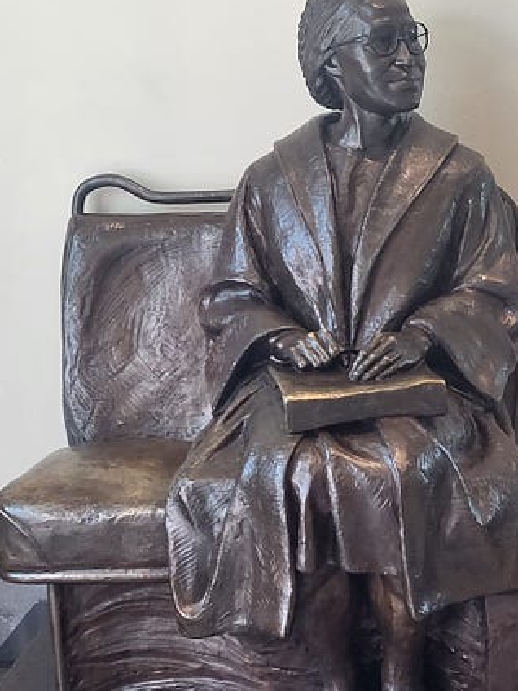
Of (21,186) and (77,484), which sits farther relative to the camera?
(21,186)

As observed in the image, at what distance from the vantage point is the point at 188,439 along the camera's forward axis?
103 inches

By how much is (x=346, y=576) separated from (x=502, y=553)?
242mm

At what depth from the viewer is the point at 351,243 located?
2284 mm

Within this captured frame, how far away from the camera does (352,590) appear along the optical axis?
2055mm

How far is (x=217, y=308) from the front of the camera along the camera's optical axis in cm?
236

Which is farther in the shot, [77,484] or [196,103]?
[196,103]

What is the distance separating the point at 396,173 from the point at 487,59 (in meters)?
0.49

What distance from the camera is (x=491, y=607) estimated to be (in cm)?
203

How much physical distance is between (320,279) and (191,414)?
1.60 ft

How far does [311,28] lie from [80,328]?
2.50 ft

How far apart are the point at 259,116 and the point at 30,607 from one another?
3.91 ft

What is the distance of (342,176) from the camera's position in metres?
2.31

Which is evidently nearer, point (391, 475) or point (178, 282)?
point (391, 475)

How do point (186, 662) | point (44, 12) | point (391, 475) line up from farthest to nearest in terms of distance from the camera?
point (44, 12), point (186, 662), point (391, 475)

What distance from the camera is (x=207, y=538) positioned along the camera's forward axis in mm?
2057

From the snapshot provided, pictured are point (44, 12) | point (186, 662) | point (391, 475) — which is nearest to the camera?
point (391, 475)

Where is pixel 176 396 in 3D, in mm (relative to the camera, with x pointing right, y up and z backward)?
(-163, -102, -2624)

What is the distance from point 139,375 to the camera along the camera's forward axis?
2.64 m

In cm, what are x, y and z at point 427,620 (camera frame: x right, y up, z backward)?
(27, -44, -207)

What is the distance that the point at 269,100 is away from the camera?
270 centimetres

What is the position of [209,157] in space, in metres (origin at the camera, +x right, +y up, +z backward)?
(-0.10, 0.39, -2.73)

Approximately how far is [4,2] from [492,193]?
3.60 ft
